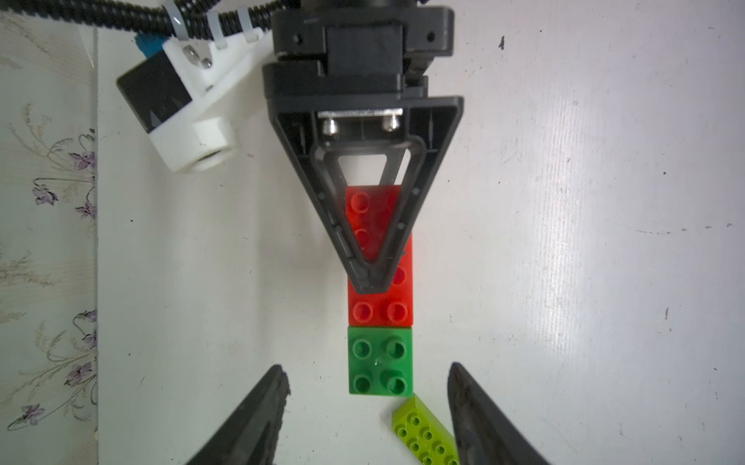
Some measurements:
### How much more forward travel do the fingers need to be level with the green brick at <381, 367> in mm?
20 millimeters.

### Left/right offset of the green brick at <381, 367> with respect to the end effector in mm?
For the green brick at <381, 367>: 6 millimeters to the right.

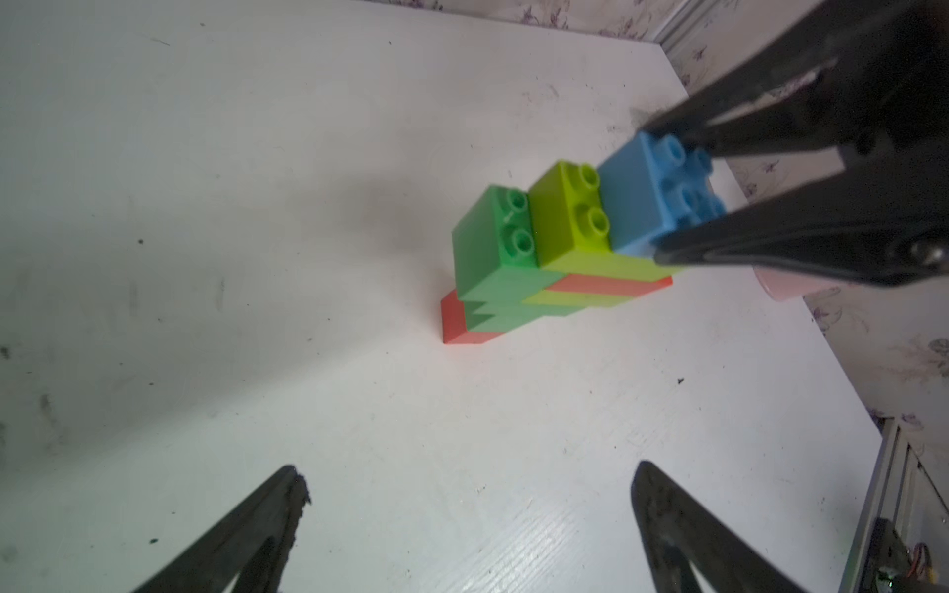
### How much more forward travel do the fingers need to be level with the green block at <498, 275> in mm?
54 millimeters.

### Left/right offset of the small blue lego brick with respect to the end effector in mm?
For the small blue lego brick: 59 millimeters to the right.

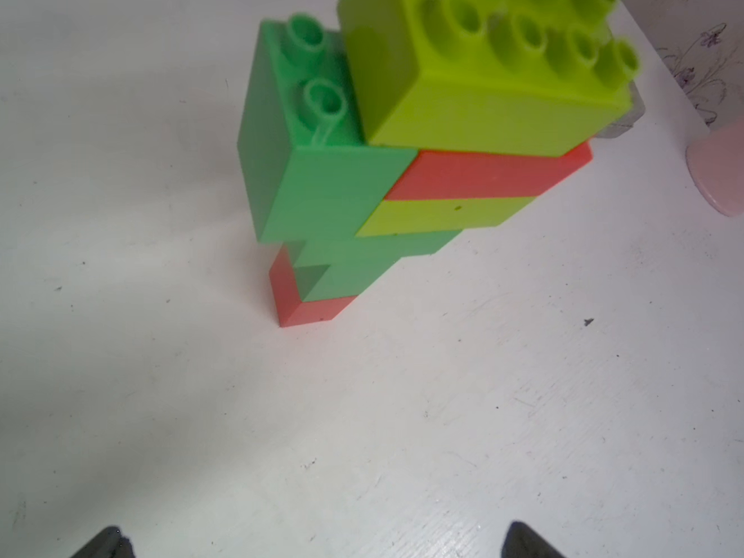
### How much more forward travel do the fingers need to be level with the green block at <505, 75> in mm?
23 millimeters.

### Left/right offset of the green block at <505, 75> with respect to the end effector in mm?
For the green block at <505, 75>: 36 millimeters to the right.

